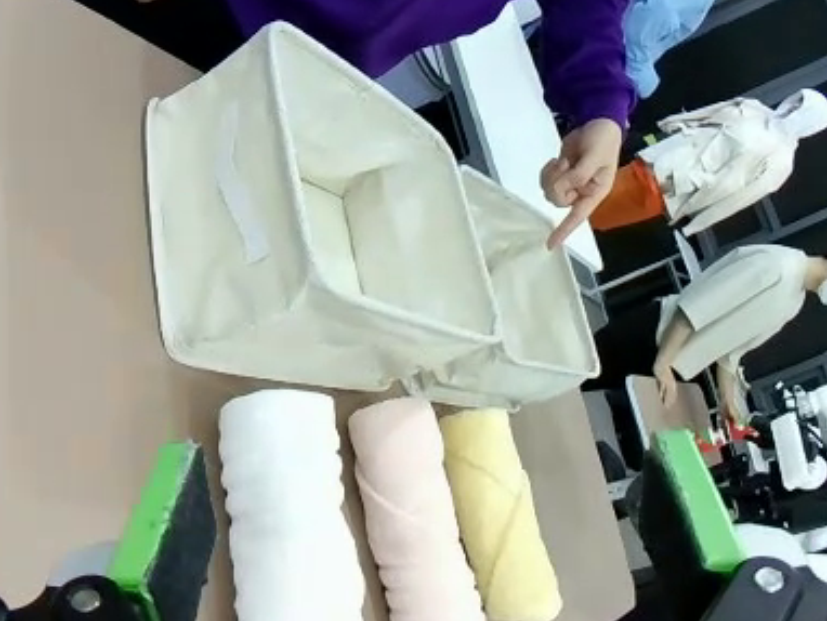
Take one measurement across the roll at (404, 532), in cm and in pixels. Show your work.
Physical span ≈ 7.2 cm
Edge pixels: (368, 541), (455, 520)
Apparent span = √((455 − 368)² + (541 − 520)²) = 89 px
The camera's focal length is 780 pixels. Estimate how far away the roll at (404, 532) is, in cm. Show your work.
Depth = focal length × physical span / apparent span = 780 × 7.2 / 89 = 63.1 cm
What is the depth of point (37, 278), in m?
0.439
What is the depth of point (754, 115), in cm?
296.1
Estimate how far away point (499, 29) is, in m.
1.906
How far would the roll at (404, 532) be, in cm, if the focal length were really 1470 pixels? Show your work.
Depth = focal length × physical span / apparent span = 1470 × 7.2 / 89 = 118.9 cm
